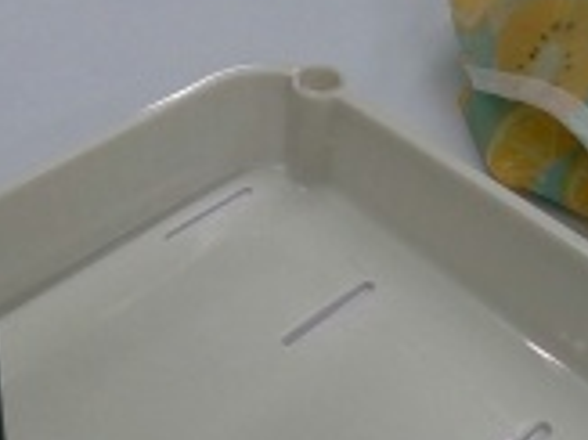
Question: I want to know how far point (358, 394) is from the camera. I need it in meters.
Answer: I'd estimate 0.206 meters.

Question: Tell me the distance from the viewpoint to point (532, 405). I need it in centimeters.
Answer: 20.6 centimeters or so.

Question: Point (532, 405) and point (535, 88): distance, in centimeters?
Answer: Best guess: 9.7 centimeters.

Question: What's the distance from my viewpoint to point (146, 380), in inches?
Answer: That's 8.2 inches.

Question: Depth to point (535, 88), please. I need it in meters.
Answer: 0.245 meters or so.

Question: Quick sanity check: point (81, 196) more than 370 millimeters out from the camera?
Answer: nope

